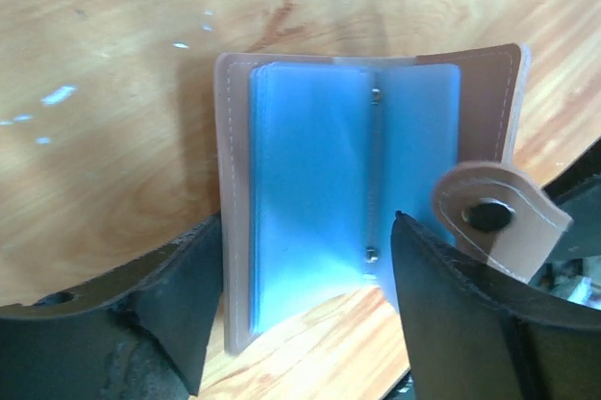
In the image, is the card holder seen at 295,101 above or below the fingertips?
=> above
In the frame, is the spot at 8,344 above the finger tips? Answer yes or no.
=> no
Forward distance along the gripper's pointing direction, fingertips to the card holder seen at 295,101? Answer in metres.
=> roughly 0.023 metres
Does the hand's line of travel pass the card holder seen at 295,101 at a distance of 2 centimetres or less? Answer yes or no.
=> no
